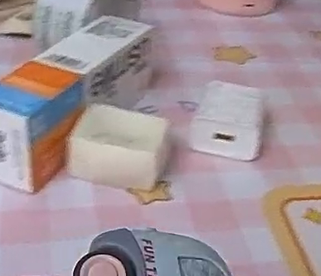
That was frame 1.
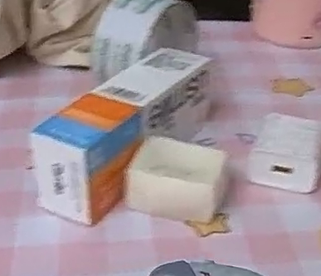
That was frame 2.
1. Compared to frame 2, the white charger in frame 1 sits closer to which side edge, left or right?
Left
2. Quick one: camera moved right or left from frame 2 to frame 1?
Right
